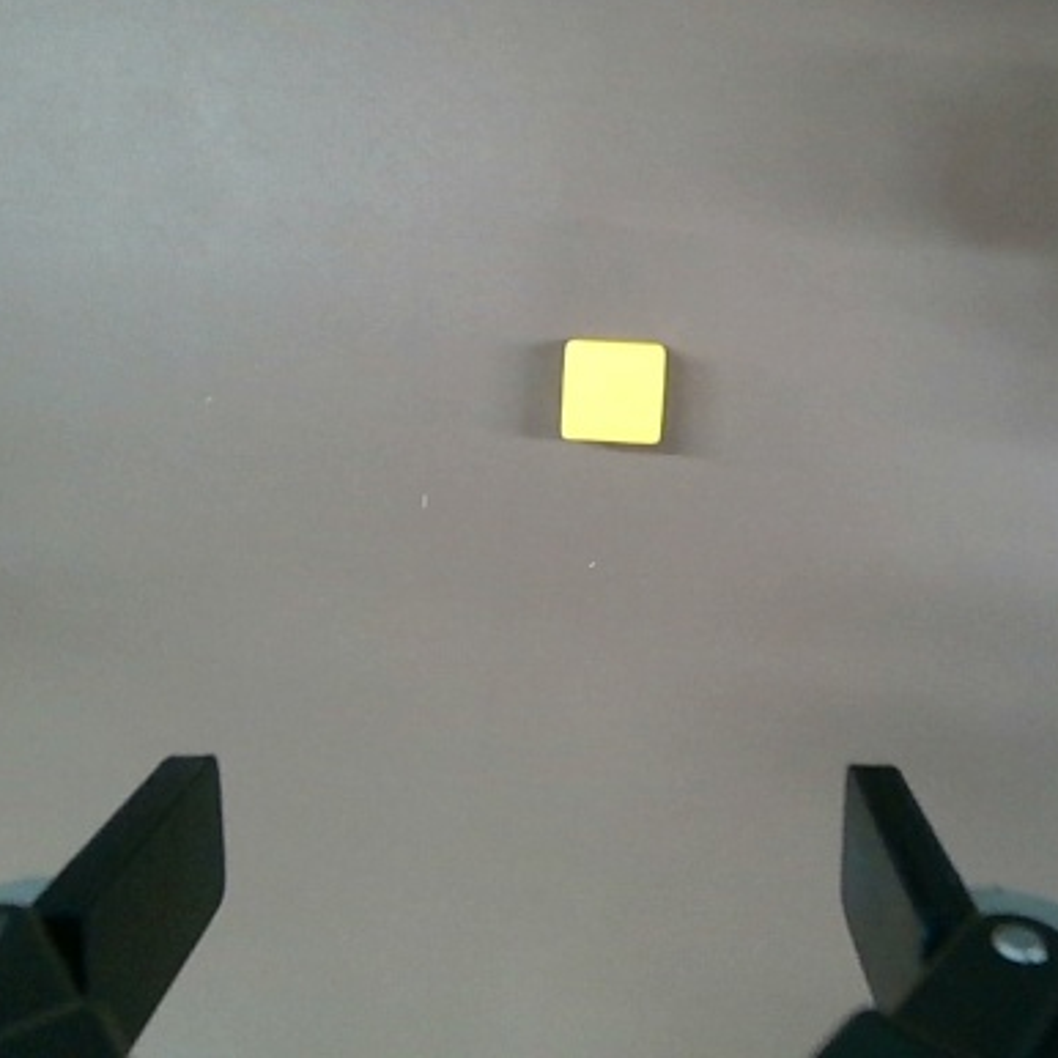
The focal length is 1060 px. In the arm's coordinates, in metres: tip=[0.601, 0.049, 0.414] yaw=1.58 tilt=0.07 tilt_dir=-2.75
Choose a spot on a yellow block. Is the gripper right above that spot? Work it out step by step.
Yellow block: pixel (615, 379)
Spot straight below the gripper: (605, 473)
Offset right in the picture: about 0.006 m
Offset up in the picture: about 0.053 m
Picture right, in the arm's axes = (cos(yaw), sin(yaw)) = (cos(1.58), sin(1.58)) = (-0.009, 1.000)
Picture up, in the arm's axes = (-sin(yaw), cos(yaw)) = (-1.000, -0.009)
Move = offset right * picture right + offset up * picture up = 0.006 * (-0.009, 1.000) + 0.053 * (-1.000, -0.009) = (-0.053, 0.006) m
Goal = tip + move = (0.601, 0.049) + (-0.053, 0.006) = (0.548, 0.055) m
Distance to move = sqrt((-0.053)^2 + 0.006^2) = 0.053 m
Lined up (within 0.02 m)? 0.053 >= 0.02, so no
